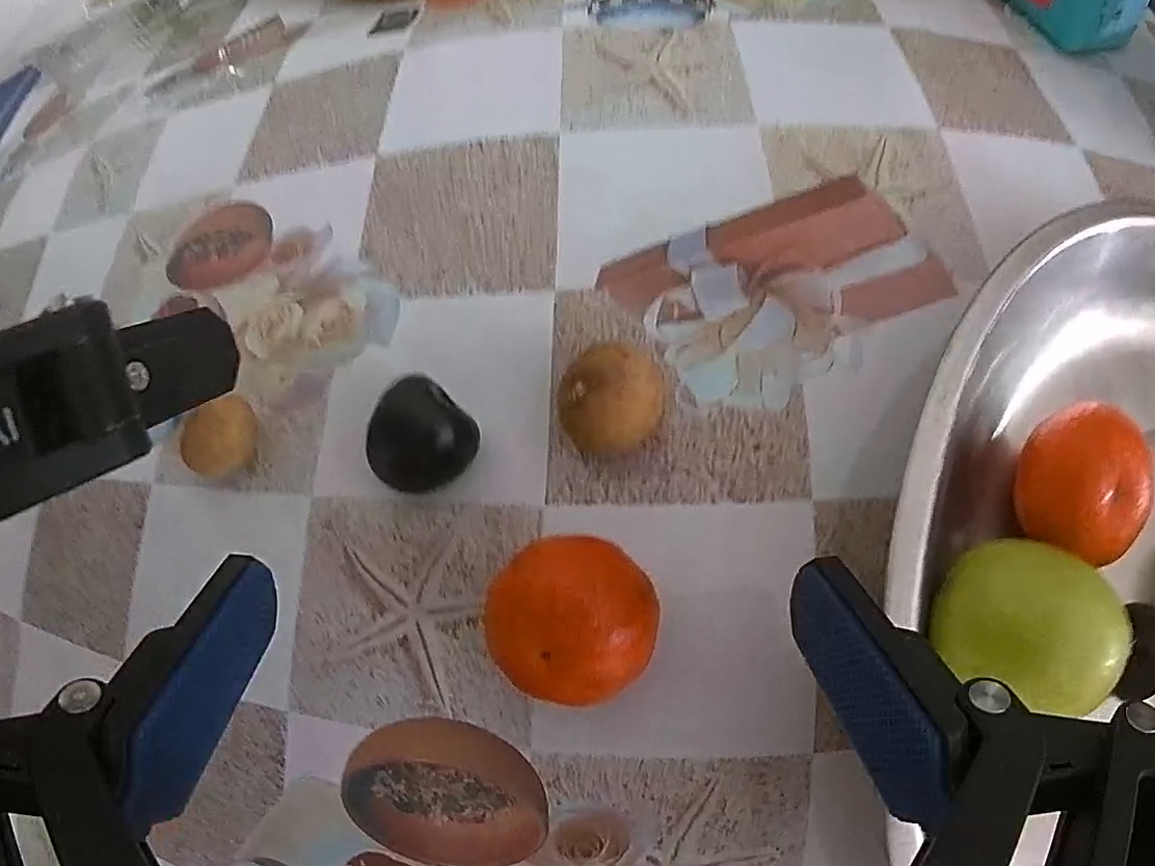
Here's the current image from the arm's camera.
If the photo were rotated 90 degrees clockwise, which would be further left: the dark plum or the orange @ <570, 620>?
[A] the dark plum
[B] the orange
B

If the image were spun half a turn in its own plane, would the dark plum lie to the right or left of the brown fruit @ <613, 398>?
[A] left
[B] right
B

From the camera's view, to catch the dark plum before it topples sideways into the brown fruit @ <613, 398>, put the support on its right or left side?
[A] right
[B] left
A

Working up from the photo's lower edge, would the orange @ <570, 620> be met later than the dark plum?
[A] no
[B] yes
A

